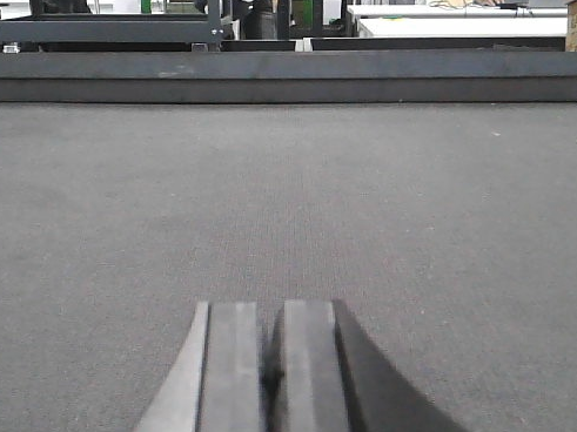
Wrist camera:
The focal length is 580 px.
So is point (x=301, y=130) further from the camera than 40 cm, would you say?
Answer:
Yes
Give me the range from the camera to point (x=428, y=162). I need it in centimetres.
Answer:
The depth is 67.1 cm.
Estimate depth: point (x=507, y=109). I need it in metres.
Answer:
Close to 0.868 m.
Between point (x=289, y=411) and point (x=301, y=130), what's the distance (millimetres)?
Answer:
That's roughly 724 mm.
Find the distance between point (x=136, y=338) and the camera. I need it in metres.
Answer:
I'd estimate 0.371 m.
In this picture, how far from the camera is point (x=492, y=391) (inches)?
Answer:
About 13.0 in.
